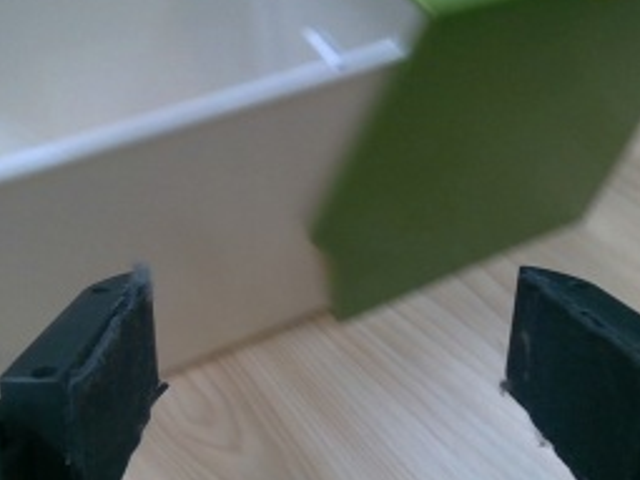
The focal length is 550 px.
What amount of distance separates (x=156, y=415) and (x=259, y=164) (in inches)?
4.14

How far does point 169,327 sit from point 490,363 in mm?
123

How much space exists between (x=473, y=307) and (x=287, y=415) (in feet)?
0.295

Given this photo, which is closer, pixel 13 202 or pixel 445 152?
pixel 13 202

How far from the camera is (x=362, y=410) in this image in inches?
7.85

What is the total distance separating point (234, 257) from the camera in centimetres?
17.5

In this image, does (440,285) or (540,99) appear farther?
(440,285)

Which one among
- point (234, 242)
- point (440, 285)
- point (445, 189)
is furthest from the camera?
point (440, 285)

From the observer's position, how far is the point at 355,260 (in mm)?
201

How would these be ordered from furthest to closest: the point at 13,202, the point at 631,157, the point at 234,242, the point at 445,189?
the point at 631,157 → the point at 445,189 → the point at 234,242 → the point at 13,202

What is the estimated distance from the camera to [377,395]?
0.203m

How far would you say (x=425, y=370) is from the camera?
21.1 centimetres

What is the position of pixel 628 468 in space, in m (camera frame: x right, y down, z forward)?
(0.040, 0.029, 0.071)

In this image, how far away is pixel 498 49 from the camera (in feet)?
0.525

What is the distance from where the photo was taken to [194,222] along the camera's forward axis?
15.6cm

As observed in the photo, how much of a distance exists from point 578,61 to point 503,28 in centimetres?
4.2

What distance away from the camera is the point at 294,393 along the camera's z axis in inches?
7.99

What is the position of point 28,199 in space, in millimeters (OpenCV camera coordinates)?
(-68, -9, 124)

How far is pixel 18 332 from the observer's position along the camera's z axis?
0.487 ft

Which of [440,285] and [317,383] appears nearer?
[317,383]

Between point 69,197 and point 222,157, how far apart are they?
0.039 metres

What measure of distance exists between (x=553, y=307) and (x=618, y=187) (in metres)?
0.227

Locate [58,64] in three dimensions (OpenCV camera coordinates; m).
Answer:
(-0.115, -0.078, 0.237)
